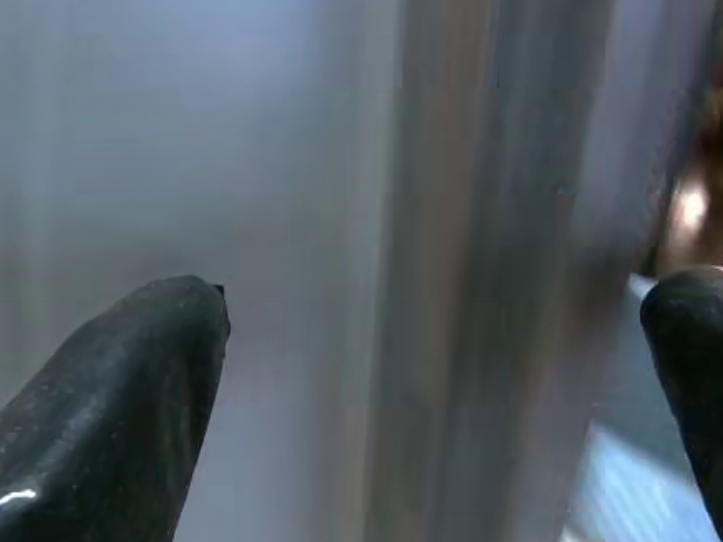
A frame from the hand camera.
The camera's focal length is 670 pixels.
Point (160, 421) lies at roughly 2.9 in from the camera.
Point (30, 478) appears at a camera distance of 2.3 in.
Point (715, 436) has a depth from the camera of 3.2 in.
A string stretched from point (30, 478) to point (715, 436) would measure 3.0 in.
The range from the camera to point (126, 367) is 2.8 in.
